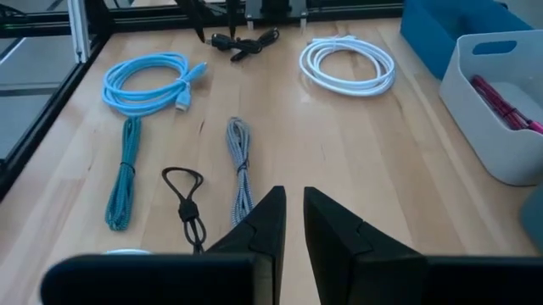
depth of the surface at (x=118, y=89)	44.7 centimetres
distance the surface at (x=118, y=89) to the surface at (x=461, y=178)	50.8 centimetres
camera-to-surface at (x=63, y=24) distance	57.6 centimetres
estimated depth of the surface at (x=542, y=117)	37.0 centimetres
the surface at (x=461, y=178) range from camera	32.2 centimetres
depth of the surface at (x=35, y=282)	26.9 centimetres
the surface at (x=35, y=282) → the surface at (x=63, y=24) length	54.1 centimetres
